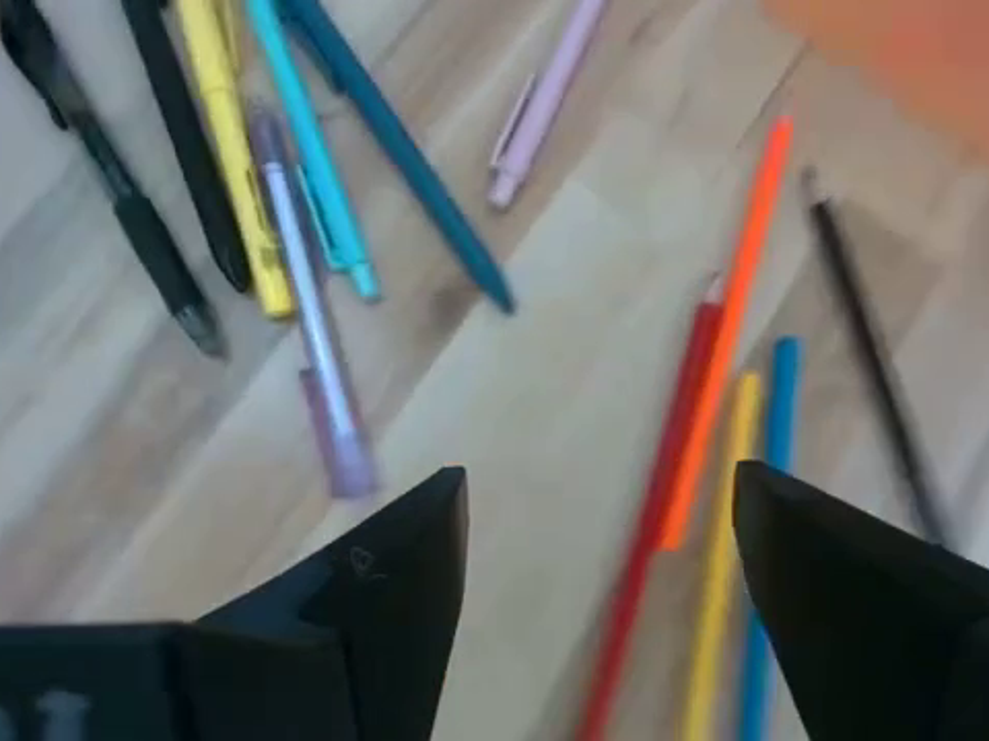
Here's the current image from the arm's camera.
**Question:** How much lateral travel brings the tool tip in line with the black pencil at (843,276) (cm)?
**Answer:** 10.1 centimeters right to line up with the black pencil at (843,276).

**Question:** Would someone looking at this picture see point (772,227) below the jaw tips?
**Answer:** No.

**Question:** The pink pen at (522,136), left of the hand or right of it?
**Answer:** Left, as far as I can tell.

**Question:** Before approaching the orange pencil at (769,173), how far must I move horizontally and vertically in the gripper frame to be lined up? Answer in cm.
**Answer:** Aligning the claw with the orange pencil at (769,173) in the gripper frame takes 7.4 centimeters right and 4.2 centimeters up.

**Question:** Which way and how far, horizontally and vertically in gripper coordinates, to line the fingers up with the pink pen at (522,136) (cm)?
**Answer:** To center the pink pen at (522,136) on the tool axis, the gripper moves 1.5 centimeters left and 5.5 centimeters up.

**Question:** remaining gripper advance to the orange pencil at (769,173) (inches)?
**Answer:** Approximately 6.1 inches.

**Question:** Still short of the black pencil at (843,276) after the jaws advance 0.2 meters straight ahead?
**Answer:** No

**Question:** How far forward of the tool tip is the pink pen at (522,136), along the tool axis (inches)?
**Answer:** Close to 5.8 inches.

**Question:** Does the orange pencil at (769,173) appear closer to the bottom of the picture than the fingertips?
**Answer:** No.

